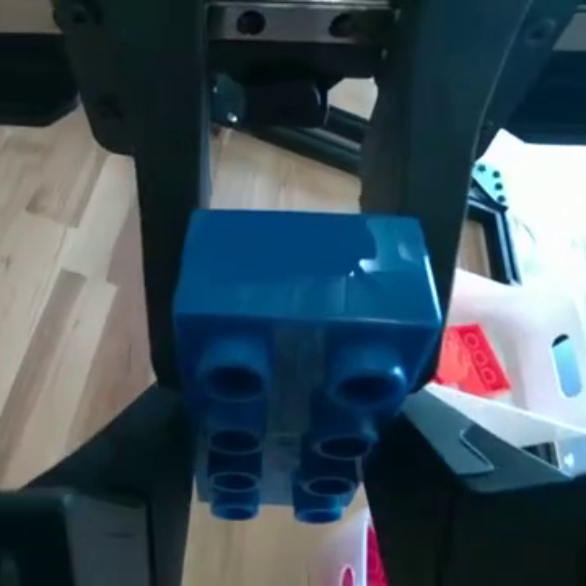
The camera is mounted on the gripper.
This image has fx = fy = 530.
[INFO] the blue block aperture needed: 0.032 m
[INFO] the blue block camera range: 0.066 m
